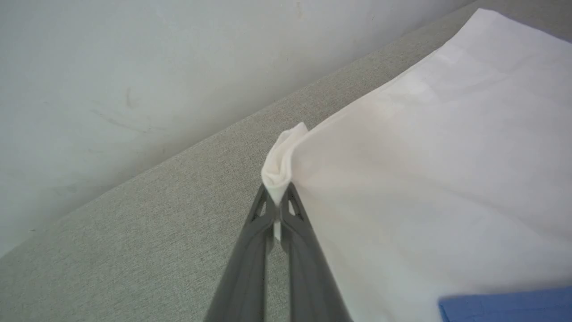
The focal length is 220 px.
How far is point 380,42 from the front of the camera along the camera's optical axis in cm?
35.4

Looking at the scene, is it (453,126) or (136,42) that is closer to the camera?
(453,126)

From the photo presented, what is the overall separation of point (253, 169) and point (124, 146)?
0.784 ft

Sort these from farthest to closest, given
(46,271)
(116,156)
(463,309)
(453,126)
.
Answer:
1. (116,156)
2. (46,271)
3. (453,126)
4. (463,309)

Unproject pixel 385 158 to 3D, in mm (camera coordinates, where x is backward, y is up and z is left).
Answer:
(-165, -3, -77)

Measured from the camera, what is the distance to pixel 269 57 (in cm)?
28.9

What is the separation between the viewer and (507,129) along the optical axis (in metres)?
0.16

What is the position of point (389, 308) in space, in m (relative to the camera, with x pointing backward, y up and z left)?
(-0.123, -0.089, -0.061)

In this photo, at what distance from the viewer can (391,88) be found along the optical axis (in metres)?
0.20

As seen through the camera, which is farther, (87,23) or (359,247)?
(87,23)

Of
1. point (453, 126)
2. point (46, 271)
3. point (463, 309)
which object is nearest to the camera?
point (463, 309)

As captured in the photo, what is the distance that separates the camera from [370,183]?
0.516 ft

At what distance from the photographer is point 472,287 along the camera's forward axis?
0.12 meters

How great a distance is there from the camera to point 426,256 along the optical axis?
0.429 feet

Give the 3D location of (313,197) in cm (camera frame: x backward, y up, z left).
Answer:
(-15.6, -3.0, -2.1)

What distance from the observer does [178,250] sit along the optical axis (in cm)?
17.4

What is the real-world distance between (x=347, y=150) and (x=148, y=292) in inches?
7.40

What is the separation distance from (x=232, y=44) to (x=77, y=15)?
13.7 cm

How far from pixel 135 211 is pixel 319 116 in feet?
0.64

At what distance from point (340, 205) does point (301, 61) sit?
0.24m

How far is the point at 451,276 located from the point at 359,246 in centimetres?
5.4

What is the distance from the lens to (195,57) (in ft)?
0.80

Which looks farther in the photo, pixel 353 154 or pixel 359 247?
pixel 353 154
